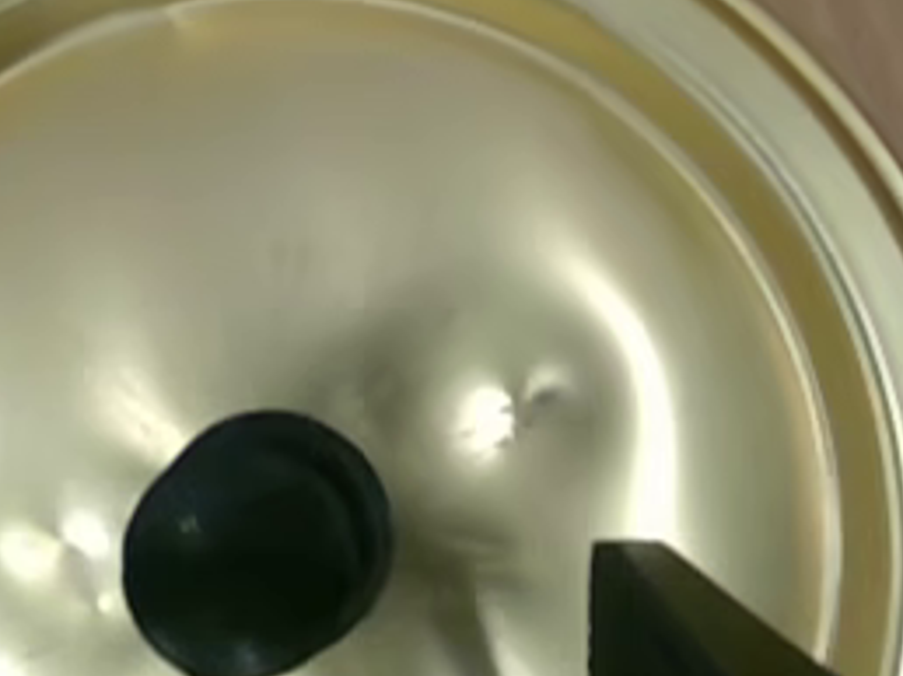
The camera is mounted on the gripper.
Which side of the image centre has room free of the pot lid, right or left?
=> right
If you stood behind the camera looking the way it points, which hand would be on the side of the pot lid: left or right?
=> left
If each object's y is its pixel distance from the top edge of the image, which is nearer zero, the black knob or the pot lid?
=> the pot lid
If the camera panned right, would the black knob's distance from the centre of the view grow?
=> yes
